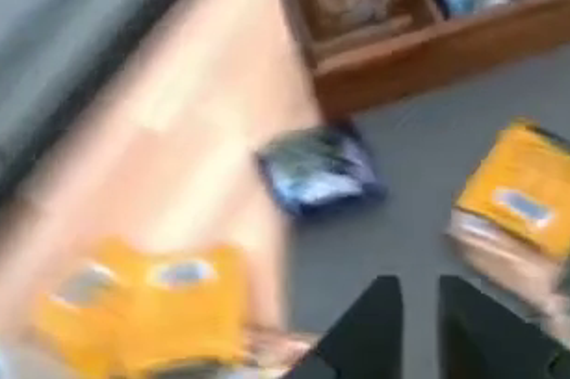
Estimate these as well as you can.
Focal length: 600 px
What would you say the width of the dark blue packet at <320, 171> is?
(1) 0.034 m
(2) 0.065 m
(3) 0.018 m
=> (2) 0.065 m
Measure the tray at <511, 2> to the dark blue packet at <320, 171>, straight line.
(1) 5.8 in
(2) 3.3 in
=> (1) 5.8 in
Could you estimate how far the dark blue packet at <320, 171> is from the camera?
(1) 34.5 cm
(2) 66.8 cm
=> (1) 34.5 cm
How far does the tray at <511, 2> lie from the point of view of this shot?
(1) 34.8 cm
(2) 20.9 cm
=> (1) 34.8 cm
